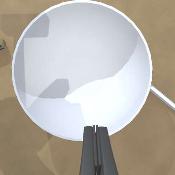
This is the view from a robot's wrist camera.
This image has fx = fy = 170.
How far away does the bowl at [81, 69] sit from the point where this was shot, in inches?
About 10.6 inches.
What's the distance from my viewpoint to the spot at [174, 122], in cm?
About 28.3 centimetres.
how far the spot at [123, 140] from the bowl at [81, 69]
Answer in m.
About 0.136 metres.
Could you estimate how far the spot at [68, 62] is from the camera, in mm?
About 268 millimetres.
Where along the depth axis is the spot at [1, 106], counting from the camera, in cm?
About 27.5 centimetres.
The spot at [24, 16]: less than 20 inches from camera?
Yes.
